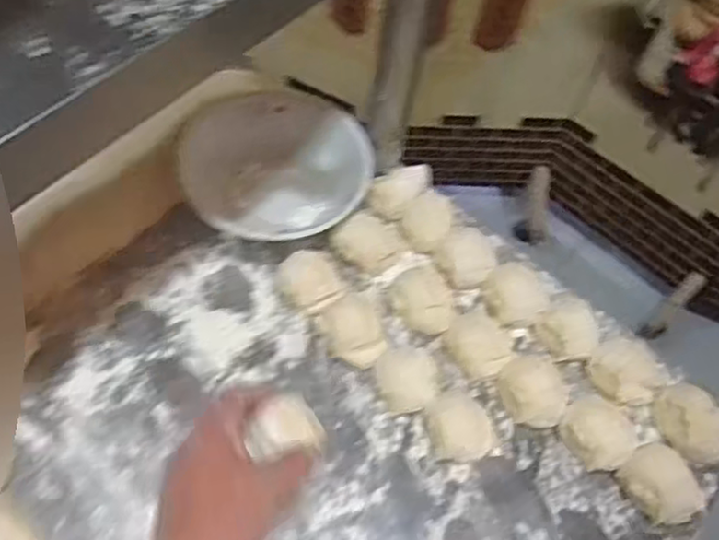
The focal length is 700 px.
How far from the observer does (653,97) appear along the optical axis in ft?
3.96

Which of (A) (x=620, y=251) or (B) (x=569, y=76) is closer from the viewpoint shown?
(B) (x=569, y=76)

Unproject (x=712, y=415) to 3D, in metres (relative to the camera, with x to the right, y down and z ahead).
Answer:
(0.274, 0.113, 0.561)

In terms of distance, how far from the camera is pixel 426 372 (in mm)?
545

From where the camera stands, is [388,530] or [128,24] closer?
[128,24]

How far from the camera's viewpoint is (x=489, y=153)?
1514 millimetres

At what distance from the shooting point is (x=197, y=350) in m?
0.57

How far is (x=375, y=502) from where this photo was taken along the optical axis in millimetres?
523

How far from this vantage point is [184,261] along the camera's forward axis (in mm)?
611

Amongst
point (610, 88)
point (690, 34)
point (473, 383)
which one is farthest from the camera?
point (610, 88)

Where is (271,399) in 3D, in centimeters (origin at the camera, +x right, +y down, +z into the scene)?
(-5.8, 8.4, 45.4)

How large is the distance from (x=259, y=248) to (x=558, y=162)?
0.99 m

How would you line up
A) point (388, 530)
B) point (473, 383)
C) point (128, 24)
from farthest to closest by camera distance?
1. point (473, 383)
2. point (388, 530)
3. point (128, 24)

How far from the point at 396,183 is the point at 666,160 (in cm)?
83.3

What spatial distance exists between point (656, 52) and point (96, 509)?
1.06m

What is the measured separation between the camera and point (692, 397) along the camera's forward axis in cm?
57.0

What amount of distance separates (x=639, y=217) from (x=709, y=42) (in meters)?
0.44

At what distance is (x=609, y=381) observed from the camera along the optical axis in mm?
572

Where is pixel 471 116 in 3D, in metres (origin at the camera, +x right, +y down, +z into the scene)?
(0.228, -0.312, 1.438)

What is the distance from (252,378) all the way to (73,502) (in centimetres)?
16.0

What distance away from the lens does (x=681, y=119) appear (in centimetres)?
120.1

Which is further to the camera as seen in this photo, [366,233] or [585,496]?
[366,233]

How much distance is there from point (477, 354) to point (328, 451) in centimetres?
14.5
